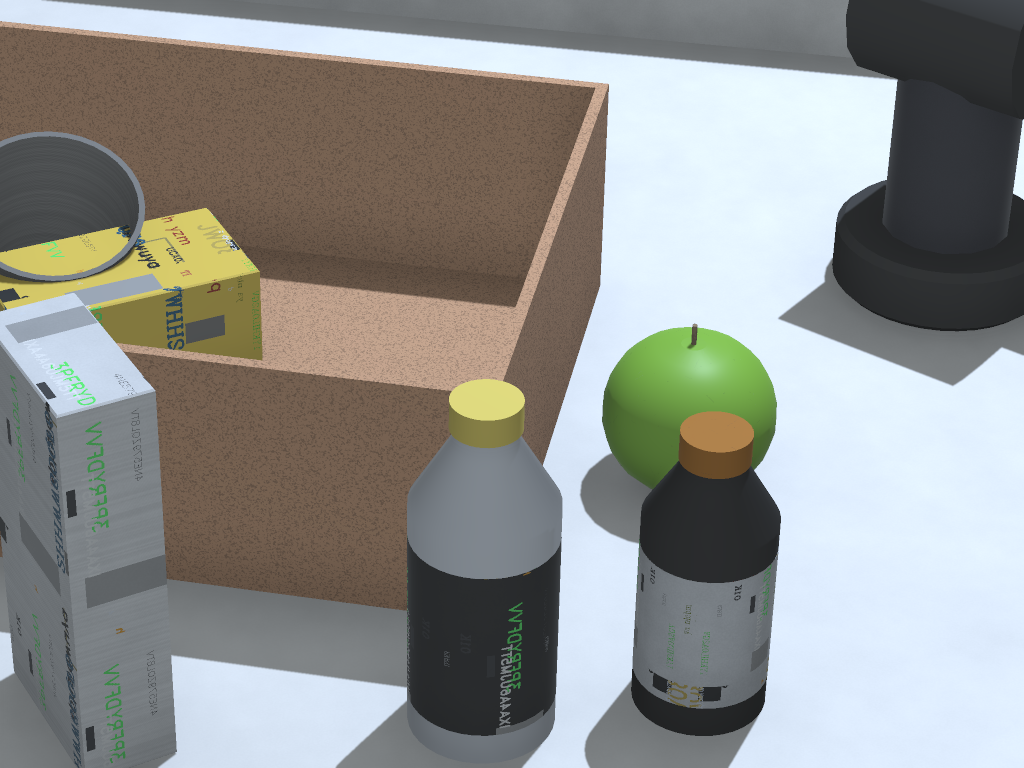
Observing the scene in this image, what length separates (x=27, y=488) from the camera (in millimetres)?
1102

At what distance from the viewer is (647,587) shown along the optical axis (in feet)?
3.77

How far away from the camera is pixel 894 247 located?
145.3 cm

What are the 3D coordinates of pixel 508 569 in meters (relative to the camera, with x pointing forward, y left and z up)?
(1.102, 0.001, -0.074)

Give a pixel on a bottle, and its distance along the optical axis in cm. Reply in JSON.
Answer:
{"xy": [483, 585], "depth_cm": 110.4}

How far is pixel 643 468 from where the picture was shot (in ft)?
4.23

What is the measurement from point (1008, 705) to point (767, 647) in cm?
11.2

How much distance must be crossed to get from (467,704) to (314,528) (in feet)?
0.43

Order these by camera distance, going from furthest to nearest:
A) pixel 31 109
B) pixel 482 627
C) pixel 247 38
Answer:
pixel 247 38 > pixel 31 109 > pixel 482 627

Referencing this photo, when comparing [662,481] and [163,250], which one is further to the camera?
[163,250]

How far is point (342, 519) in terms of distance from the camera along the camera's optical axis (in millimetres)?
1220

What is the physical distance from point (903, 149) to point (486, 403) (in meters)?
0.42

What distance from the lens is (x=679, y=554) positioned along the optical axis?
1125mm

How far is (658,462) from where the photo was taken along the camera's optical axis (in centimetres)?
128.2

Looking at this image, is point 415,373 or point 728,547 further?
point 415,373

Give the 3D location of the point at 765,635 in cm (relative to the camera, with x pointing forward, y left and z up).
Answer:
(116.0, -10.6, -10.5)

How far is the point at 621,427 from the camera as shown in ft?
4.23

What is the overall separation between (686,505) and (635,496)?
0.20 m
